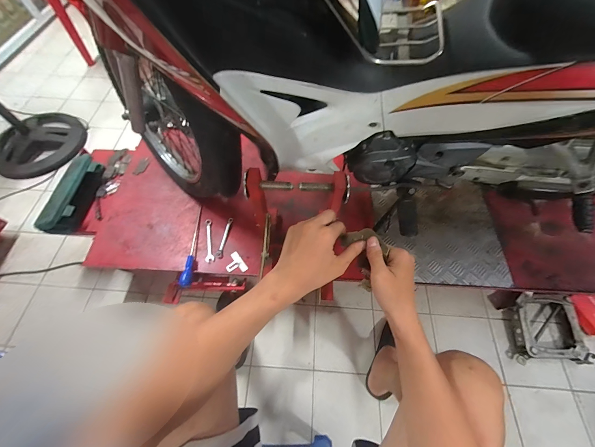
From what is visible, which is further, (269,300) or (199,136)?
(199,136)

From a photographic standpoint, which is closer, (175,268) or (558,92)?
(558,92)

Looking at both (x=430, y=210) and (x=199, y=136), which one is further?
(x=430, y=210)

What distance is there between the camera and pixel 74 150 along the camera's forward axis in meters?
1.102

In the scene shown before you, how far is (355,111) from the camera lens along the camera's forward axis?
513 millimetres

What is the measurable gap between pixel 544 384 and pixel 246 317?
103.4 centimetres

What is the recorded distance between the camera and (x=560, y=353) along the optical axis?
0.809m

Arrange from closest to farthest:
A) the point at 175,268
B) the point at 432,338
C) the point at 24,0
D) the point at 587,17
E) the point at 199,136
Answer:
the point at 587,17 < the point at 199,136 < the point at 175,268 < the point at 432,338 < the point at 24,0

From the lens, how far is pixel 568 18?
1.041ft

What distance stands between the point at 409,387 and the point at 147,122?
0.783 m

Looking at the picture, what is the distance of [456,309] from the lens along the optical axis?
906mm

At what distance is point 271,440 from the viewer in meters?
0.697

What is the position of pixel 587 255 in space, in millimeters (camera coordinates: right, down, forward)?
(896, 99, 808)

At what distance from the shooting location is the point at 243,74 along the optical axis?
399mm

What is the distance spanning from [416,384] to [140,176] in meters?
0.972

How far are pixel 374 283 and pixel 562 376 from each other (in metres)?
0.934

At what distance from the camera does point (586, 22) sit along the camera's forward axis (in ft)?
1.020

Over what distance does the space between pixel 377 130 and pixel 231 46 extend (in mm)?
321

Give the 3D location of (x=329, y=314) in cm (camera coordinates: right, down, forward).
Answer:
(10.9, 31.2, 89.4)

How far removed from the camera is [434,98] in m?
0.455

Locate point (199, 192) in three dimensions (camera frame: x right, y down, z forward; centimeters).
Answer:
(-28.4, -9.0, 75.8)

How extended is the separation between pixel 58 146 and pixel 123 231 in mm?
647

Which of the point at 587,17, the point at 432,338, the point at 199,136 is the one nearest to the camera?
the point at 587,17
